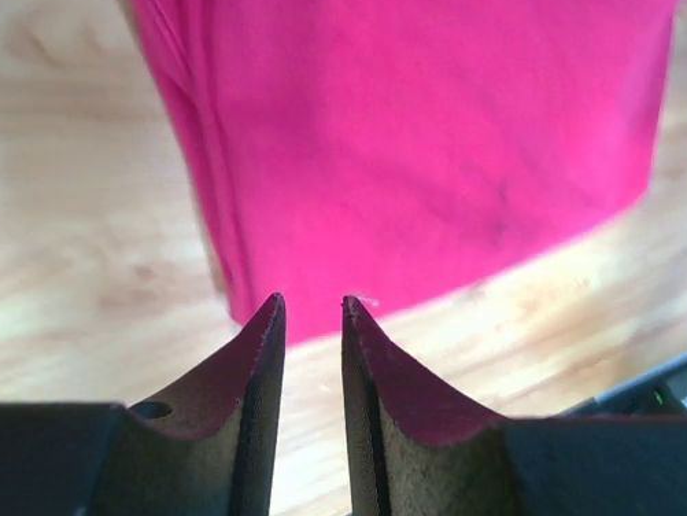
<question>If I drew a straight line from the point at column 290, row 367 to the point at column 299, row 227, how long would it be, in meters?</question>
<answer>About 0.111 m, straight-line.</answer>
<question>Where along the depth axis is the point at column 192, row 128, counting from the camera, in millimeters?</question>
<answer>I'd estimate 178 mm.</answer>
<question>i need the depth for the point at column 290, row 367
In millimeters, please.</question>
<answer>The depth is 287 mm.</answer>
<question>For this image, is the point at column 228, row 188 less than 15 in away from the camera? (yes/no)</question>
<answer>Yes</answer>
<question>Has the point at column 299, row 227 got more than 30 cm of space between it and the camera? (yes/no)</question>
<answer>No</answer>
